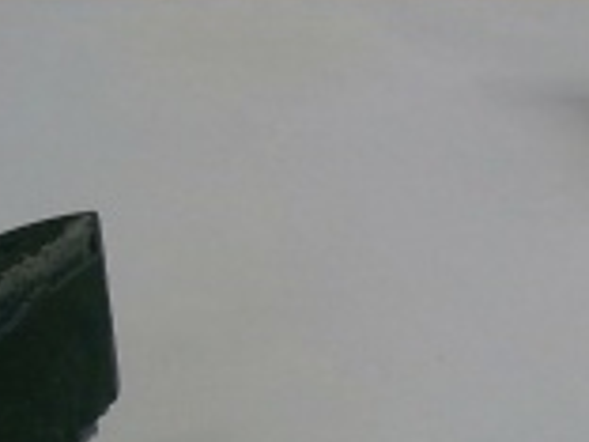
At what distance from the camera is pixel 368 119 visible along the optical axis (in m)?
0.341

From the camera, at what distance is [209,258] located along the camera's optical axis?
256 millimetres

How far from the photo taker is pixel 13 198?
268 millimetres

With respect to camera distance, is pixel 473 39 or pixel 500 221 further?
pixel 473 39

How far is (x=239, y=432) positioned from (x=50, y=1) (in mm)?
255

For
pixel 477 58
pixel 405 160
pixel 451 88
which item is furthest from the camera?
pixel 477 58

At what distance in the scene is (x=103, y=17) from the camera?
38.4 cm

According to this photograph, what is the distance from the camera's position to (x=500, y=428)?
0.699 ft

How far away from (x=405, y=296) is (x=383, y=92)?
0.137 meters

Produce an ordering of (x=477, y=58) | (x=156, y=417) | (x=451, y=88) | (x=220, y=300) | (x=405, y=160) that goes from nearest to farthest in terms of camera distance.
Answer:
1. (x=156, y=417)
2. (x=220, y=300)
3. (x=405, y=160)
4. (x=451, y=88)
5. (x=477, y=58)

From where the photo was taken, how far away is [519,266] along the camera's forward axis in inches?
10.72

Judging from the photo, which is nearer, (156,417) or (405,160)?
(156,417)

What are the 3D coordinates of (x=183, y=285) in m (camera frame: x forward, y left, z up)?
(0.245, 0.031, -0.018)

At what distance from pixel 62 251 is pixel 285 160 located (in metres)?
0.225

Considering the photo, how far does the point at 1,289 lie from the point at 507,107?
1.063 ft

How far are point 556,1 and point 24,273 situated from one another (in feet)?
1.611

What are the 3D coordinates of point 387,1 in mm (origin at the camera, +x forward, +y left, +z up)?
(456, -53, 123)

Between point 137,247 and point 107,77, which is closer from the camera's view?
point 137,247

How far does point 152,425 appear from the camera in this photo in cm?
20.4

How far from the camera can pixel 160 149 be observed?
301mm

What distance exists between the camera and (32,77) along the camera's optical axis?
330mm

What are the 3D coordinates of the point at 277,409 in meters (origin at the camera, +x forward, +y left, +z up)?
(0.212, 0.003, -0.047)

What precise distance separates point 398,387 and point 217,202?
9.4cm
